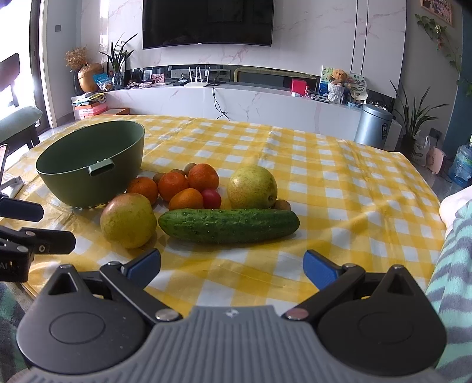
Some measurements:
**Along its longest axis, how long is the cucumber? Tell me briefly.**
Roughly 15.9 cm.

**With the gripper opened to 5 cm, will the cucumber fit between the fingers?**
Yes

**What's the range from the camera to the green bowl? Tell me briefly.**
22.5 cm from the camera.

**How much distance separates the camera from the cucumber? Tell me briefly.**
Roughly 23.4 cm.

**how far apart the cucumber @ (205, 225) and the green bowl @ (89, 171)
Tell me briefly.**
15.6 cm

